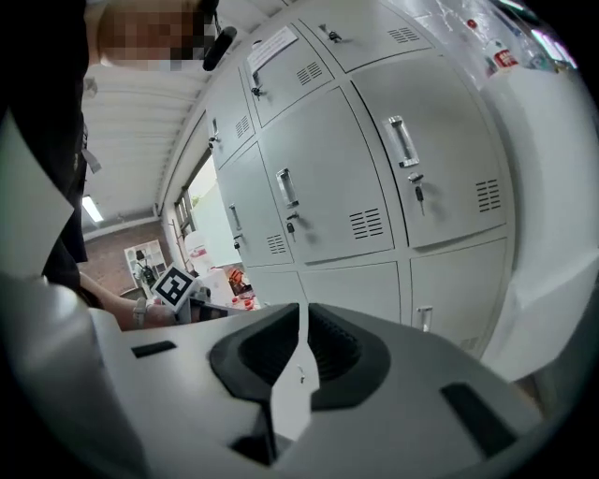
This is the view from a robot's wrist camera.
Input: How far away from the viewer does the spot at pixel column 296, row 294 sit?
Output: 48.4 centimetres.
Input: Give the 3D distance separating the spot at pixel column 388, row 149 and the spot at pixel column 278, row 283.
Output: 52.4 centimetres.
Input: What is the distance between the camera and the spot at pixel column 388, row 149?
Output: 24.0 centimetres.
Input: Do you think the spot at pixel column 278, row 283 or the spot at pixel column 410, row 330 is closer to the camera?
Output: The spot at pixel column 410, row 330.
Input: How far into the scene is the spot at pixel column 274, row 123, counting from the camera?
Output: 35.6 centimetres.
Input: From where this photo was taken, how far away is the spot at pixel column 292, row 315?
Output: 9.2 centimetres.
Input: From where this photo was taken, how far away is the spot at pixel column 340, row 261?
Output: 36.8 centimetres.
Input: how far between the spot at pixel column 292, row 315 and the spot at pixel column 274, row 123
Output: 48.3 centimetres.
